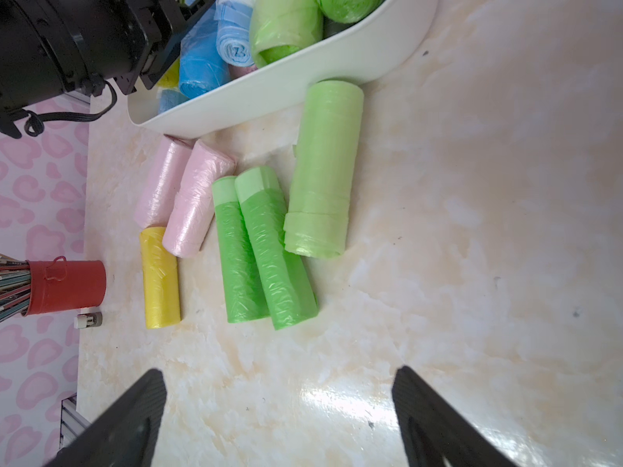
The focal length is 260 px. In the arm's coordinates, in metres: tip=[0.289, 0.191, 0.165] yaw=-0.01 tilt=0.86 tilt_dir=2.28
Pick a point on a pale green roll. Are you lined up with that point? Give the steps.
Pale green roll: pixel (286, 28)
Where the gripper would land if lowered vertically: (389, 324)
Gap right in the picture ~ -0.034 m
Gap up in the picture ~ 0.202 m
Picture right, in the arm's axes = (cos(yaw), sin(yaw)) = (cos(-0.01), sin(-0.01)) = (1.000, -0.010)
Picture up, in the arm's axes = (-sin(yaw), cos(yaw)) = (0.010, 1.000)
Move = gap right * picture right + gap up * picture up = -0.034 * (1.000, -0.010) + 0.202 * (0.010, 1.000) = (-0.032, 0.202) m
Goal = tip + move = (0.289, 0.191) + (-0.032, 0.202) = (0.257, 0.393) m
Length of the move = sqrt((-0.032)**2 + 0.202**2) = 0.205 m
Lined up (within 0.02 m)? 0.205 >= 0.02, so no
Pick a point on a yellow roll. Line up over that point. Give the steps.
Yellow roll: pixel (159, 261)
Where the gripper would land if lowered vertically: (389, 324)
Gap right in the picture ~ -0.287 m
Gap up in the picture ~ 0.052 m
Picture right, in the arm's axes = (cos(yaw), sin(yaw)) = (cos(-0.01), sin(-0.01)) = (1.000, -0.010)
Picture up, in the arm's axes = (-sin(yaw), cos(yaw)) = (0.010, 1.000)
Move = gap right * picture right + gap up * picture up = -0.287 * (1.000, -0.010) + 0.052 * (0.010, 1.000) = (-0.286, 0.055) m
Goal = tip + move = (0.289, 0.191) + (-0.286, 0.055) = (0.003, 0.246) m
Length of the move = sqrt((-0.286)**2 + 0.055**2) = 0.291 m
Already lined up (within 0.02 m)? 0.291 >= 0.02, so no
